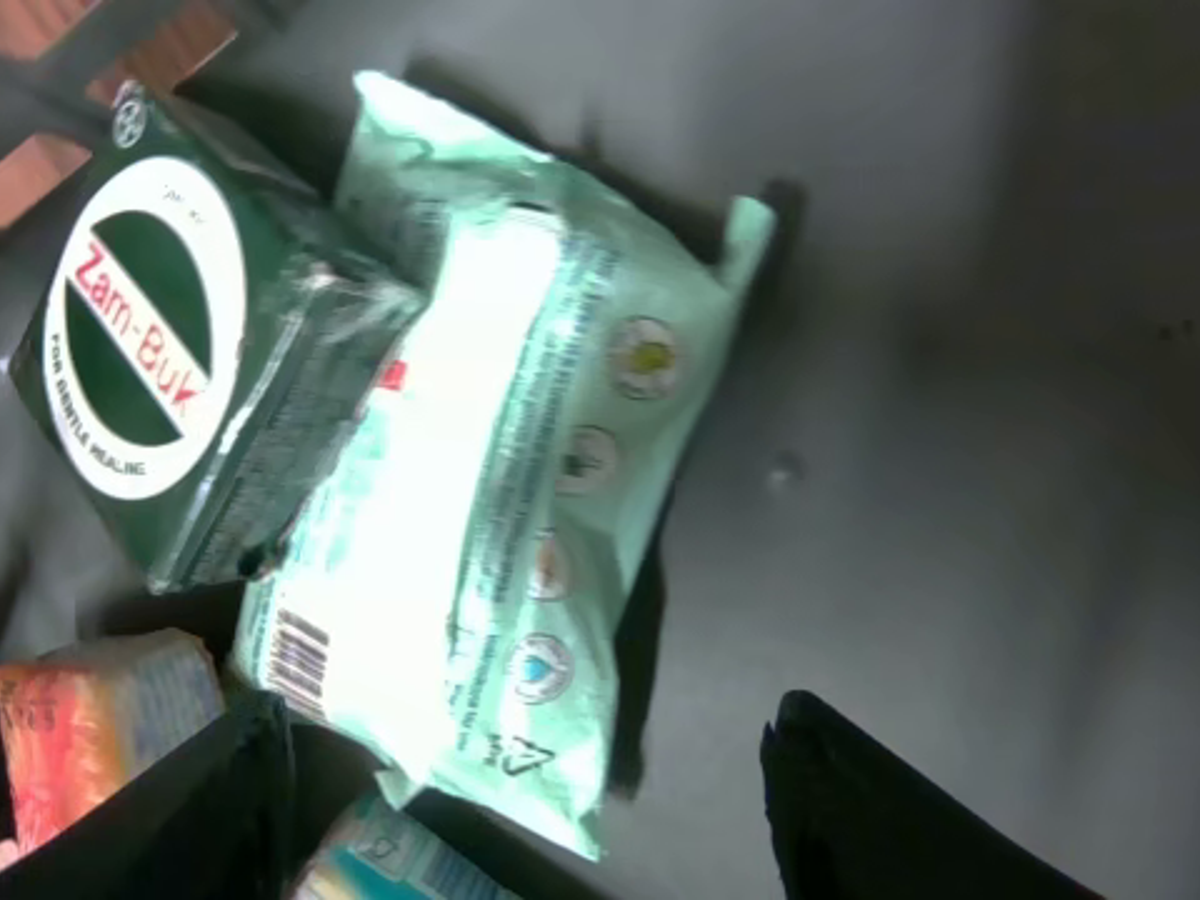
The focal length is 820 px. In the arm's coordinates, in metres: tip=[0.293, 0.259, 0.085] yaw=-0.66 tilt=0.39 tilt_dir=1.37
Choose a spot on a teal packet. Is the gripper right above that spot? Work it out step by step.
Teal packet: at (506, 633)
Spot straight below the gripper: (560, 627)
Gap right in the picture ~ -0.009 m
Gap up in the picture ~ 0.000 m
Picture right, in the arm's axes = (cos(yaw), sin(yaw)) = (cos(-0.66), sin(-0.66)) = (0.790, -0.613)
Picture up, in the arm's axes = (-sin(yaw), cos(yaw)) = (0.613, 0.790)
Move = gap right * picture right + gap up * picture up = -0.009 * (0.790, -0.613) + 0.000 * (0.613, 0.790) = (-0.007, 0.006) m
Goal = tip + move = (0.293, 0.259) + (-0.007, 0.006) = (0.286, 0.265) m
Distance to move = sqrt((-0.007)**2 + 0.006**2) = 0.009 m
Lined up (within 0.02 m)? 0.009 < 0.02, so yes
